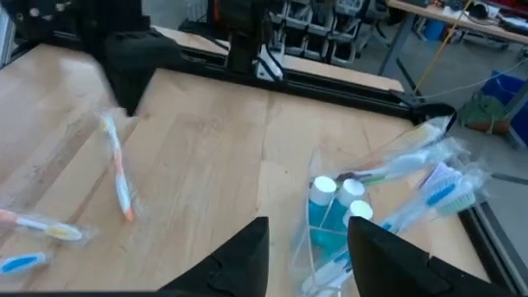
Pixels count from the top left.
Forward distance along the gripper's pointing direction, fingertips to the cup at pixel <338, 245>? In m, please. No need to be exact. Looks like 0.15 meters.
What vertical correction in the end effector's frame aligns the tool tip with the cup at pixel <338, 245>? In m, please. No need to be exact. It's 0.11 meters down in the gripper's frame.
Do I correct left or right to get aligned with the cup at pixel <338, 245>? Right, that's it.
